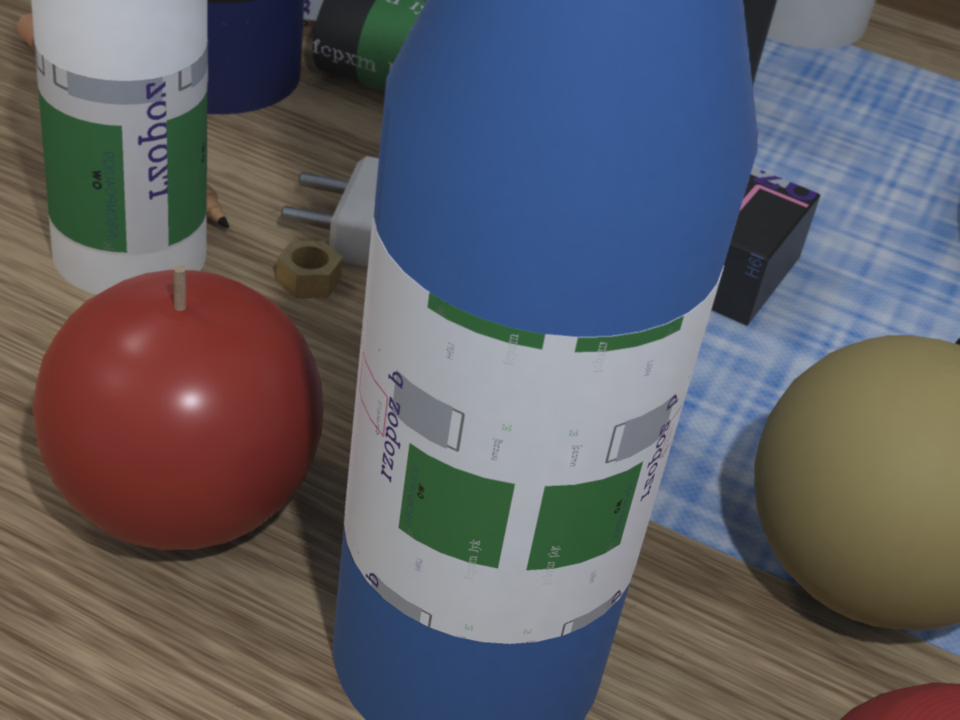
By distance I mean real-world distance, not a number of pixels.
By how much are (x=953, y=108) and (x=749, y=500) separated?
0.804ft

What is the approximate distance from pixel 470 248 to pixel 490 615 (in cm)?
8.0

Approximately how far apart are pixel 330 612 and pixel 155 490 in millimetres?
51

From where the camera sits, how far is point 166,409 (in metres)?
0.290

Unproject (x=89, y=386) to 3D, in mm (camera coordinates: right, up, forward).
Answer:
(-80, -5, 293)

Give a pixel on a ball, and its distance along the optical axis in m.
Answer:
(870, 482), 0.297 m

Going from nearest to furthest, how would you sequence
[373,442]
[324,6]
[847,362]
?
1. [373,442]
2. [847,362]
3. [324,6]

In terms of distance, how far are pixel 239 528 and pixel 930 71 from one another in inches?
14.59

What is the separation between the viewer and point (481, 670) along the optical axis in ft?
0.898

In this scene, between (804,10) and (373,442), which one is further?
(804,10)

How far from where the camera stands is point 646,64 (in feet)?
0.652

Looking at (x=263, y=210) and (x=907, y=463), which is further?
(x=263, y=210)

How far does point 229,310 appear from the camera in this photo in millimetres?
305

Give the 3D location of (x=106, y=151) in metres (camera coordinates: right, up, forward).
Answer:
(-0.095, 0.053, 0.362)

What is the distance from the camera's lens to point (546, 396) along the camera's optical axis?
0.748 ft

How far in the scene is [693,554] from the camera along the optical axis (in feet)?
1.139

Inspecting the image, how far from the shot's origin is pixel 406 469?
0.249 meters

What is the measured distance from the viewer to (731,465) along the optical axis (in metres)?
0.372
